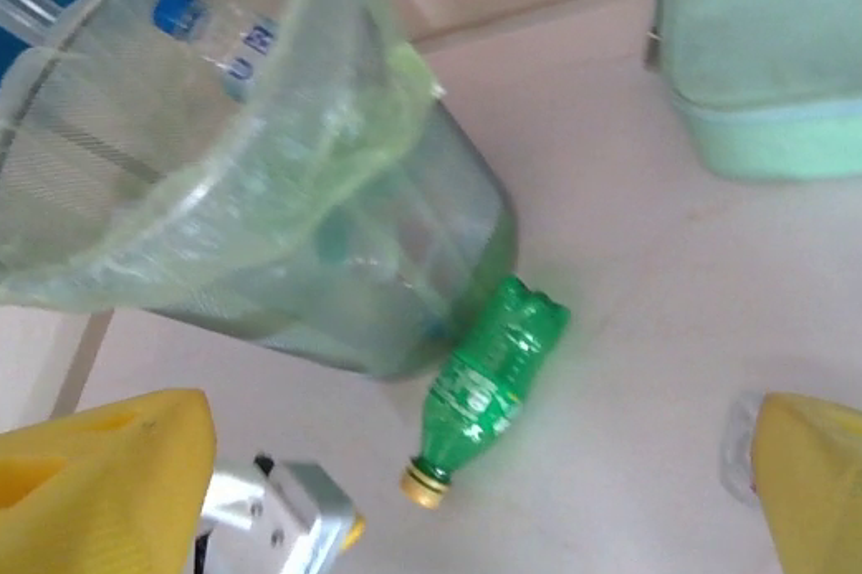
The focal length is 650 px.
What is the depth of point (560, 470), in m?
0.425
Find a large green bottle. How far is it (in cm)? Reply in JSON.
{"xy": [475, 397], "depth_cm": 41.7}
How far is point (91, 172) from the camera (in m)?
0.447
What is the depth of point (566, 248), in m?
0.503
